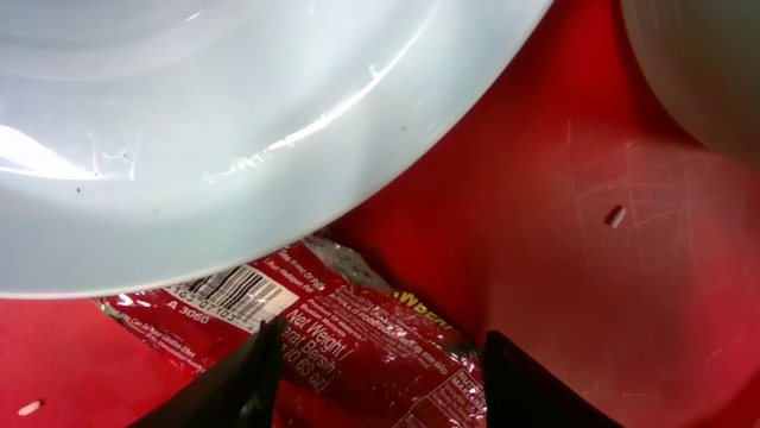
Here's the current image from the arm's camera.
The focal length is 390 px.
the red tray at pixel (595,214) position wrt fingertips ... 52 millimetres right, 32 millimetres up and 11 millimetres forward
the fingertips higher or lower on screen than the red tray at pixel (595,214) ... lower
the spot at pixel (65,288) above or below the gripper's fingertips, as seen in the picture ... above
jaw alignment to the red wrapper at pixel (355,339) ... 5 millimetres left and 6 millimetres up
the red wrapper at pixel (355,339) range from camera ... 91 millimetres
